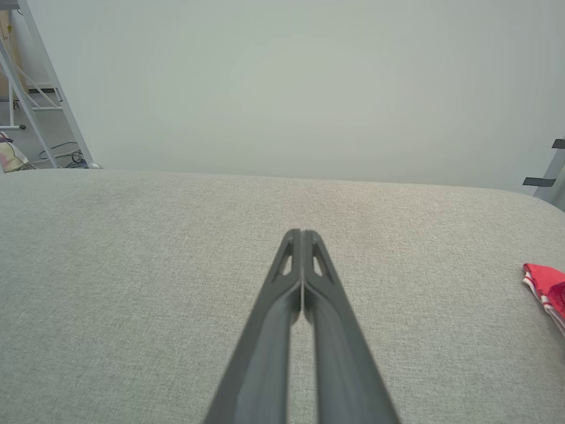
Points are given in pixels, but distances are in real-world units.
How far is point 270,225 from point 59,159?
5.446 ft

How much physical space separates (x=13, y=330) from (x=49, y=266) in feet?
0.26

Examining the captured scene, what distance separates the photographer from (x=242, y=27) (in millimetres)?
565

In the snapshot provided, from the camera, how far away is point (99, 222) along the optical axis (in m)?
0.40

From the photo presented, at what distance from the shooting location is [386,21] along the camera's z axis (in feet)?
1.67

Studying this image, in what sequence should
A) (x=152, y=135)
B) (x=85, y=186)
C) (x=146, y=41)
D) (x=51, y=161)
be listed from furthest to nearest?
(x=51, y=161), (x=152, y=135), (x=146, y=41), (x=85, y=186)

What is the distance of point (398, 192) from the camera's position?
45.5cm

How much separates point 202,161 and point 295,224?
1.596 ft

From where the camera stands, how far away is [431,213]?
15.66 inches

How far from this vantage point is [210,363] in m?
0.24

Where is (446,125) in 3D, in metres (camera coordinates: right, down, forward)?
(0.345, -0.182, 0.593)

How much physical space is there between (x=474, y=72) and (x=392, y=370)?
565mm

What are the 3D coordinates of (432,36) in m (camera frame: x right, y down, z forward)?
(0.274, -0.320, 0.507)

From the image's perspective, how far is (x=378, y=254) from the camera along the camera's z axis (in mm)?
326

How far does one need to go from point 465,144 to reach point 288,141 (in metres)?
0.39

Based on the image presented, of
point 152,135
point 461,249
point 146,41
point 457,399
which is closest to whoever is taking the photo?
point 457,399

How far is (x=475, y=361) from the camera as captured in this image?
0.23m

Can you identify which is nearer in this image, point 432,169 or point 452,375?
point 452,375

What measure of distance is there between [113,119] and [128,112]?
5.7 cm

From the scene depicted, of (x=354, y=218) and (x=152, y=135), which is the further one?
(x=152, y=135)

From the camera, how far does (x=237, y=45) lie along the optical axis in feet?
1.93

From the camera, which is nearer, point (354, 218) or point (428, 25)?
point (354, 218)

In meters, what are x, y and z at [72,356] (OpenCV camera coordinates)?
(-0.180, 0.124, 0.247)
